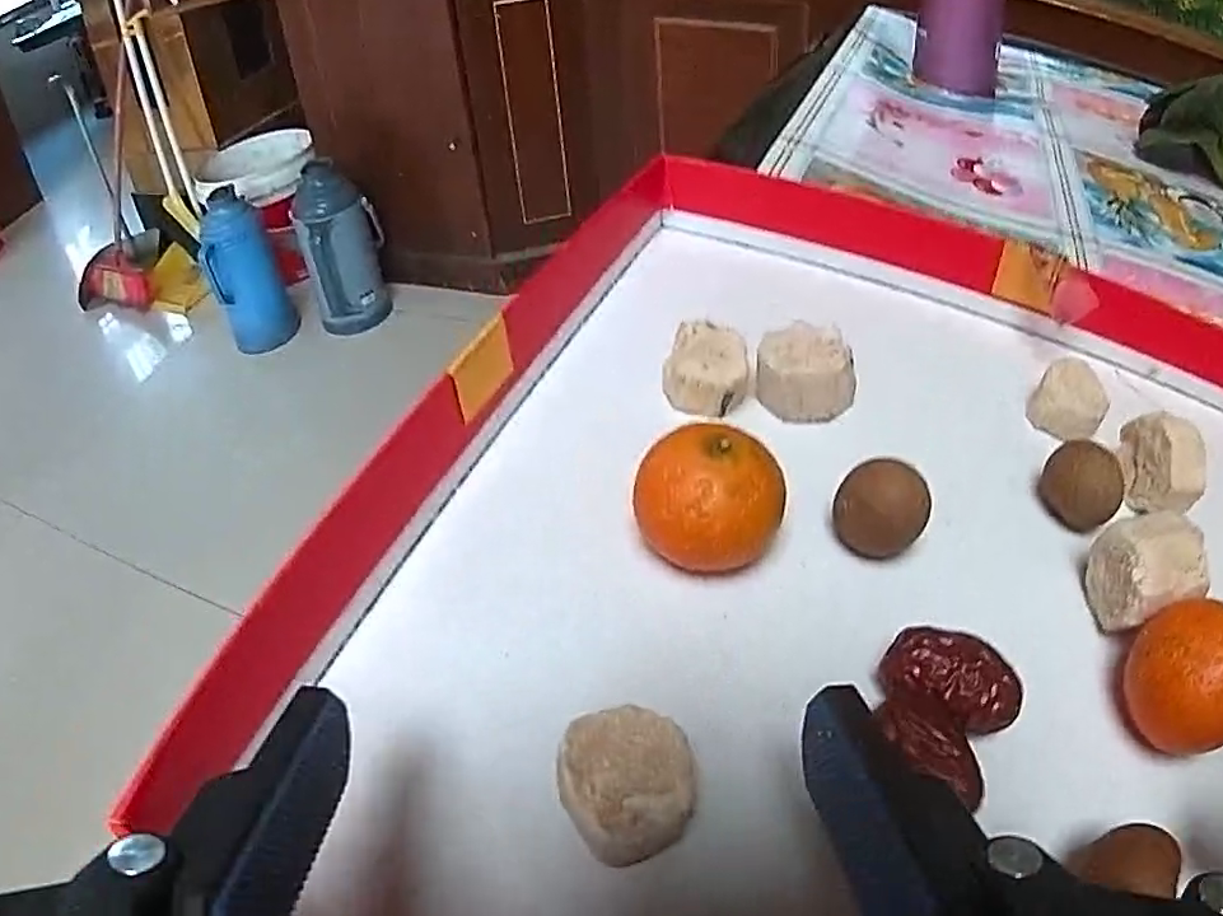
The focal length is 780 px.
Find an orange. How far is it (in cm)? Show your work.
Position in the image: (710, 485)
Edge pixels: (633, 498), (784, 498)
Apparent size = 784 - 633 = 151 px
Physical size ~ 3.2 cm
Depth = focal length * physical size / apparent size = 780 * 3.2 / 151 = 16.5 cm
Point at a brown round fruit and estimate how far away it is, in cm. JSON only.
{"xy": [881, 503], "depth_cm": 16.1}
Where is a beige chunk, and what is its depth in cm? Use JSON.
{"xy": [1149, 560], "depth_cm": 13.7}
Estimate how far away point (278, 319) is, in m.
1.546
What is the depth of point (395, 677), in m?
0.157
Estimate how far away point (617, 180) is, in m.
1.487
